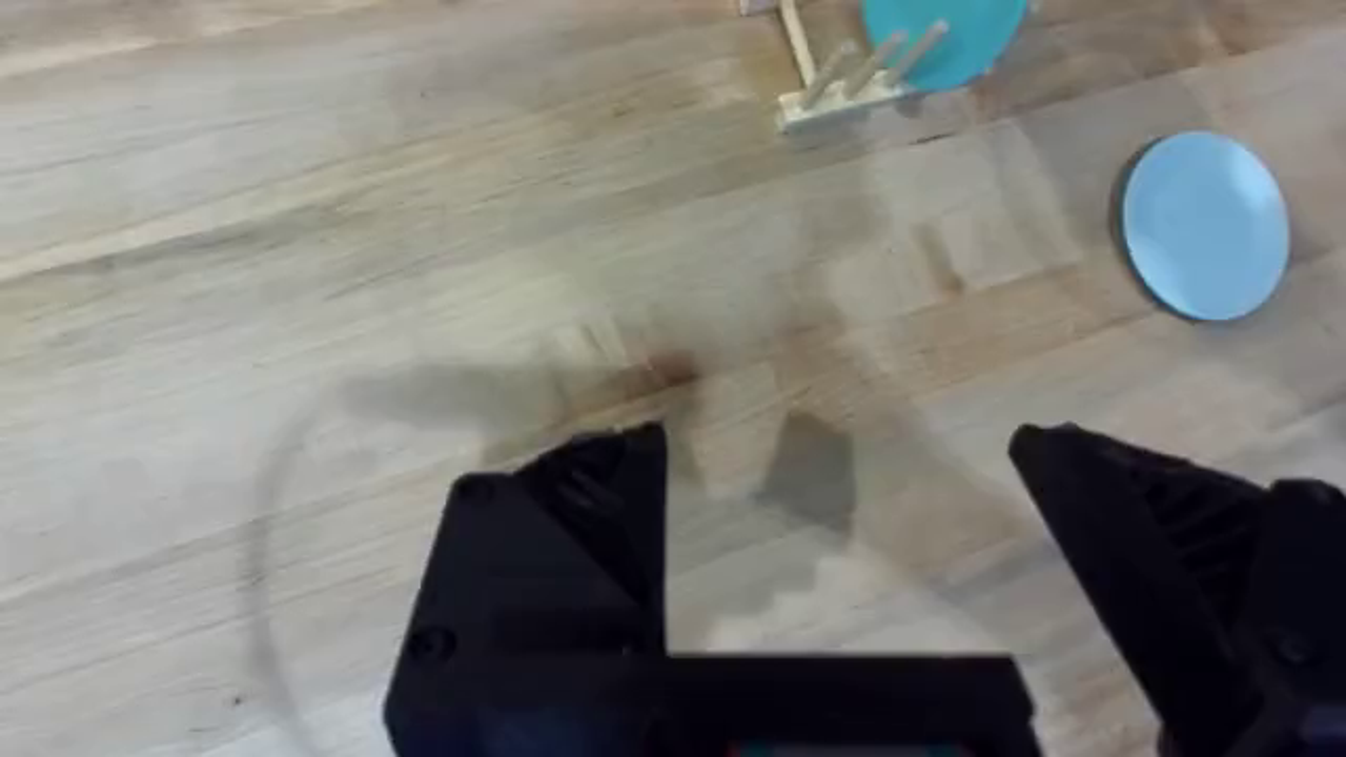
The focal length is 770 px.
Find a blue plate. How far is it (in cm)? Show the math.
Pixel: (1204, 223)
Opposite edges: (1159, 138), (1247, 314)
Apparent size = √((1247 - 1159)² + (314 - 138)²) = 197 px
Physical size ≈ 11.8 cm
Distance from the camera = focal length × physical size / apparent size = 770 × 11.8 / 197 = 46.1 cm
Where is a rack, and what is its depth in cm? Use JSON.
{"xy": [842, 89], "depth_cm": 41.1}
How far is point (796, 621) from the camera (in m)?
0.40
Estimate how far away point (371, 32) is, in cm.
38.3
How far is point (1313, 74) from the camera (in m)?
0.49
